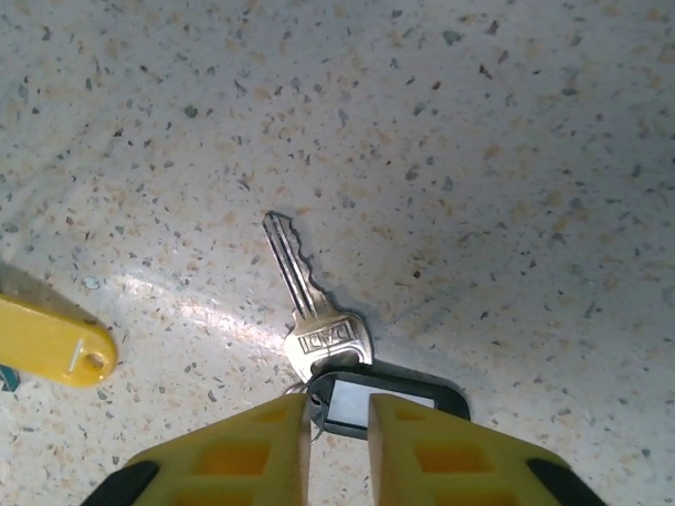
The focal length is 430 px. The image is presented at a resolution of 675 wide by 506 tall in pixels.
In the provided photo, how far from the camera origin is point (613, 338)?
117 mm

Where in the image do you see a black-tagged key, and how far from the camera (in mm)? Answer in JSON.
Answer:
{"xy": [315, 317], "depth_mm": 126}

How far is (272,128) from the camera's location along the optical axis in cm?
11.7

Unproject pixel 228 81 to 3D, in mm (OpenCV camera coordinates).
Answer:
(-29, -46, 115)

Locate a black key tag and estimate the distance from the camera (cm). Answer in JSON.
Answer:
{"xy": [350, 403], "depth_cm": 13.0}

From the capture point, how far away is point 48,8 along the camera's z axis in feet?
0.383

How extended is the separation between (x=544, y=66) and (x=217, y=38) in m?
0.083

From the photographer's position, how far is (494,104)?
109mm

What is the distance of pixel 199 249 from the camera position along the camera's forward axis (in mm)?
126

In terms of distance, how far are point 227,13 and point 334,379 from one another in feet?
0.343

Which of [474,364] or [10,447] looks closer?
[474,364]

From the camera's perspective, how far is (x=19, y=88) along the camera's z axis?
0.402 feet

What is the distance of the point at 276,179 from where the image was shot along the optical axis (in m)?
0.119

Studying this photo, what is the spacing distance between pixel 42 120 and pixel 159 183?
0.039 m

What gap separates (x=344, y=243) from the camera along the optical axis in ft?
0.396

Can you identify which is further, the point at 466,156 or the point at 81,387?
the point at 81,387

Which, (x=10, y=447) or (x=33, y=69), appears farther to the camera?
(x=10, y=447)

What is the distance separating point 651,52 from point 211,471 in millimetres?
131

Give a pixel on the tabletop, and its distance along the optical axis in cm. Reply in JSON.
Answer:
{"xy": [497, 151], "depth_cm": 11.1}

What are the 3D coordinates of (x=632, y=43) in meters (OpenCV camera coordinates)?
(0.070, -0.049, 0.102)
